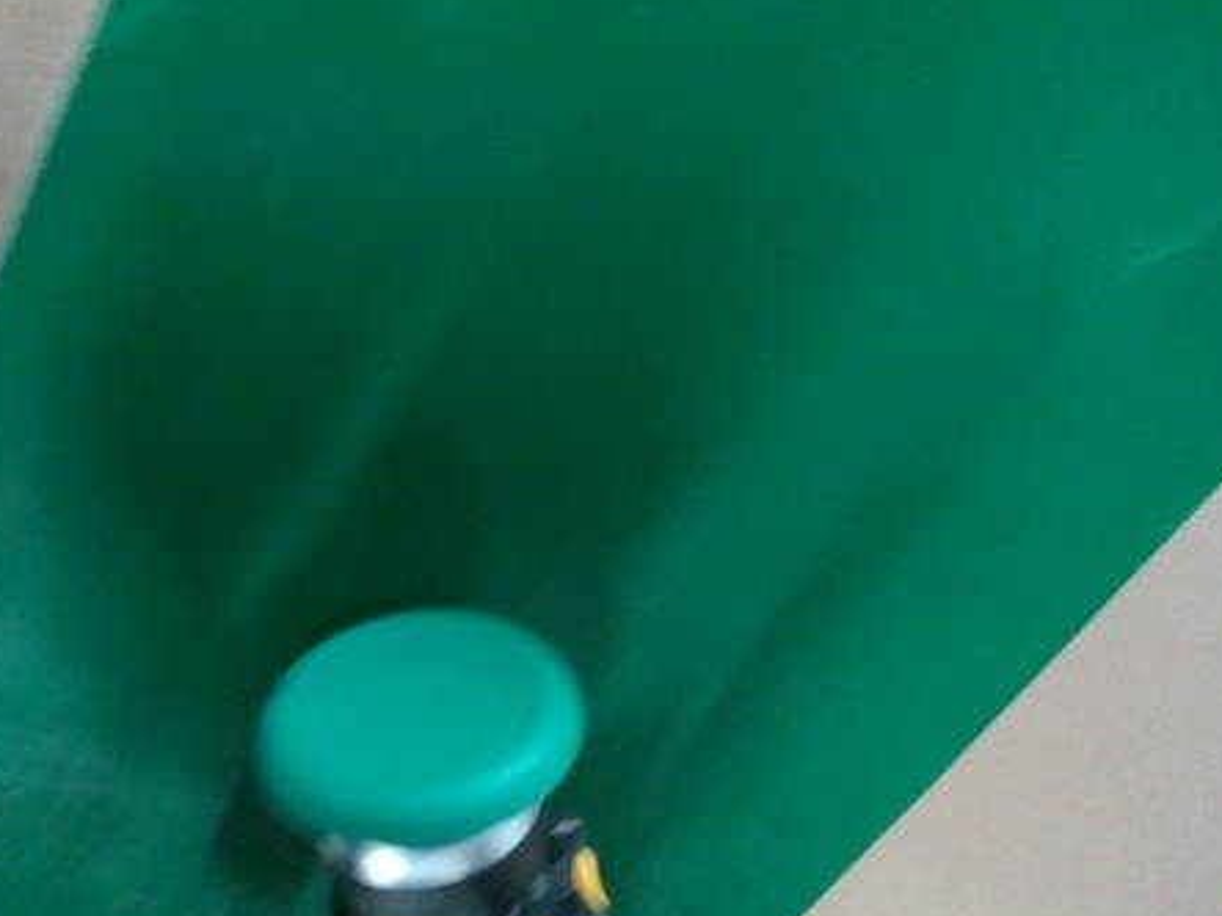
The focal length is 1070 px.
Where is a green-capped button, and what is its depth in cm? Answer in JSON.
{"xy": [420, 727], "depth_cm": 12.1}
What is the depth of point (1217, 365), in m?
0.13
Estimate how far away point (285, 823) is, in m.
0.15
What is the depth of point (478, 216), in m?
0.11
